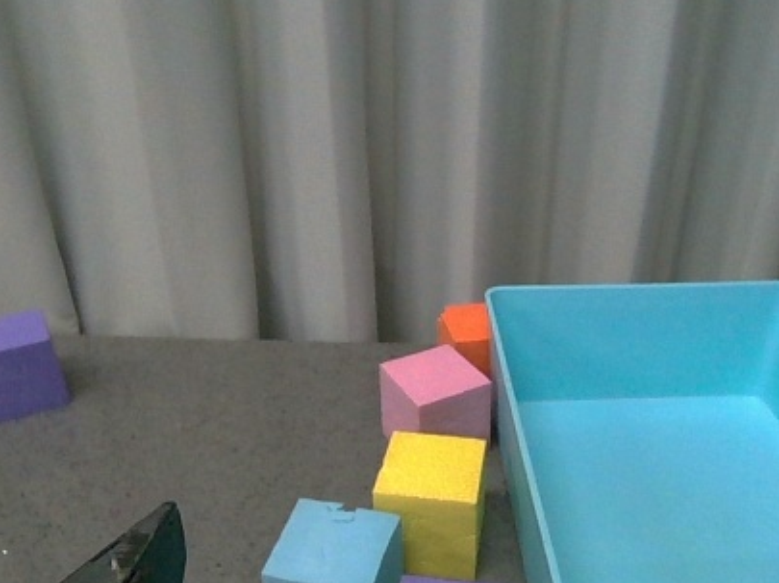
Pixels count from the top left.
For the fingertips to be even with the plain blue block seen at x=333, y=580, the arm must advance 7.9 in.
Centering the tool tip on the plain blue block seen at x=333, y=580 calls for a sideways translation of 2.1 in left.
